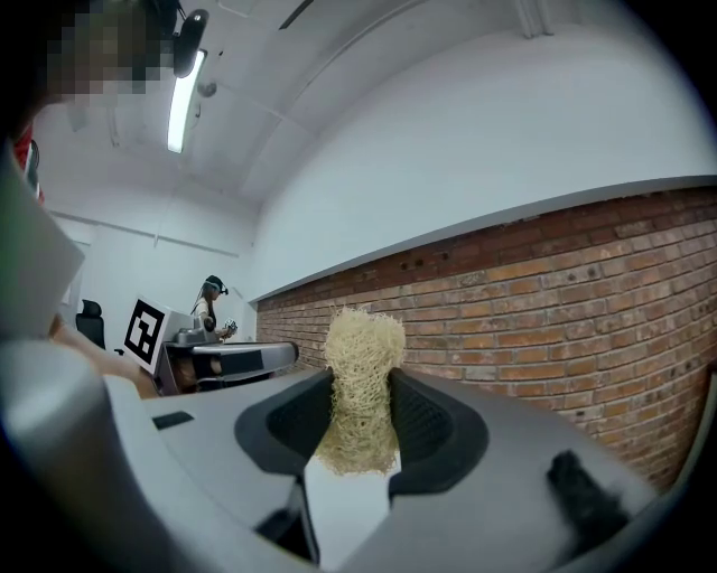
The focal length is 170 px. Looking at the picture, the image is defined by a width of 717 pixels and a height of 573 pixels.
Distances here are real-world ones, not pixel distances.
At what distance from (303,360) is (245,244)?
2.154 m

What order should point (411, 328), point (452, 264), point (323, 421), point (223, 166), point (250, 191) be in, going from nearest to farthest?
point (323, 421)
point (452, 264)
point (411, 328)
point (223, 166)
point (250, 191)

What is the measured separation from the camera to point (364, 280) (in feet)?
3.149

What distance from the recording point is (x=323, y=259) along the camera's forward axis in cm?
101.7

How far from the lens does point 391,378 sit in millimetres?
99

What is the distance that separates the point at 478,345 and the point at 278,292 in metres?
1.691

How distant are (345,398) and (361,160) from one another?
122.8cm

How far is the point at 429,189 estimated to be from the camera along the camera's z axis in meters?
0.608

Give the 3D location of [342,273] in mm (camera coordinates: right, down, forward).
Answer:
(-117, -85, 1096)

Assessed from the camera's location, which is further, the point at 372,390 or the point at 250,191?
the point at 250,191

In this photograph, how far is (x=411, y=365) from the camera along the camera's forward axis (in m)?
0.691

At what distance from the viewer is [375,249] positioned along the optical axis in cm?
74.9

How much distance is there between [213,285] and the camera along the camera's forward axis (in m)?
1.400

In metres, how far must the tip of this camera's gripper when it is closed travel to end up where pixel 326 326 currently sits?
1.063

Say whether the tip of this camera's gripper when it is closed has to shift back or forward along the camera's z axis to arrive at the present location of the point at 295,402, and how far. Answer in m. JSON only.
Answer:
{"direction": "back", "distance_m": 0.041}

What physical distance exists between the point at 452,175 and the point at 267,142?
223.3 cm

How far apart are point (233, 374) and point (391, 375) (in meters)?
0.143

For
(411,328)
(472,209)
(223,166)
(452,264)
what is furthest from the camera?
(223,166)

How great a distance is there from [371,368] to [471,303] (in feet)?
2.085

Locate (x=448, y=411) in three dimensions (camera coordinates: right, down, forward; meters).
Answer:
(0.036, 0.050, 0.054)

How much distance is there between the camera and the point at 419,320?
70.7cm

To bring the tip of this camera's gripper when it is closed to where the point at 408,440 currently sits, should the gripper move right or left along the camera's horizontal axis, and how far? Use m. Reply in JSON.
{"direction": "right", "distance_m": 0.035}

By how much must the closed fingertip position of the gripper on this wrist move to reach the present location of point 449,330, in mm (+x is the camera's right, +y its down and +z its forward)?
(363, 123, 507)

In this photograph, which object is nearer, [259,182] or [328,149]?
[328,149]

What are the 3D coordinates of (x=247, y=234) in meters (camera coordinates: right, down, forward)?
(-1.830, -0.846, 2.376)

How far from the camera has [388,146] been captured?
2.640 feet

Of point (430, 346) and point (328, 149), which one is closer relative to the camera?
point (430, 346)
